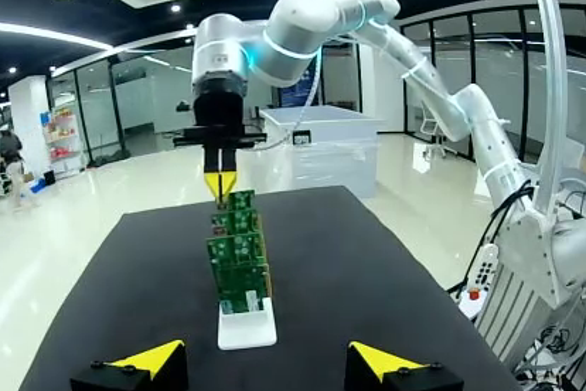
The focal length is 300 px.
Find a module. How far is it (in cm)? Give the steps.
Location: (235, 245)
Endpoints: (209, 258), (264, 248)
Size in pixels = √((264 − 209)² + (258 − 248)²) = 56 px
Actual size ≈ 6.7 cm
Depth = focal length × actual size ÷ size in pixels = 300 × 6.7 ÷ 56 = 35.9 cm
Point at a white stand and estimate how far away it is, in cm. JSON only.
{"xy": [241, 330], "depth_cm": 40.0}
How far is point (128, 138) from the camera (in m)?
5.15
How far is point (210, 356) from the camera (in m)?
0.37
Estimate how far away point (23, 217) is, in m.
3.38
